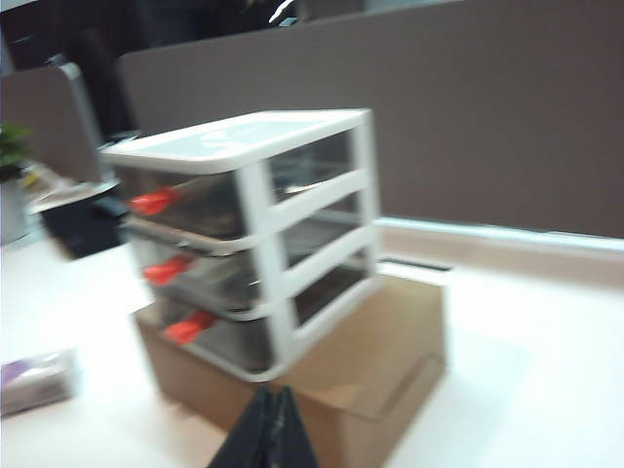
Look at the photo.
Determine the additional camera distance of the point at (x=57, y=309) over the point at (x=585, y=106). 84 millimetres.
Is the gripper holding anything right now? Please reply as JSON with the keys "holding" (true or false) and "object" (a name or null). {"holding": false, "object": null}
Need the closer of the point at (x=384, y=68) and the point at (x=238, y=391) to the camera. The point at (x=238, y=391).
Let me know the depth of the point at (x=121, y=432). 398 millimetres.
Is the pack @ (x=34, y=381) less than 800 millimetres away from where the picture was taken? Yep.
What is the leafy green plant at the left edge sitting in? A pale pot
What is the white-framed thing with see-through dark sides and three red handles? It is a small plastic drawer unit with three drawers.
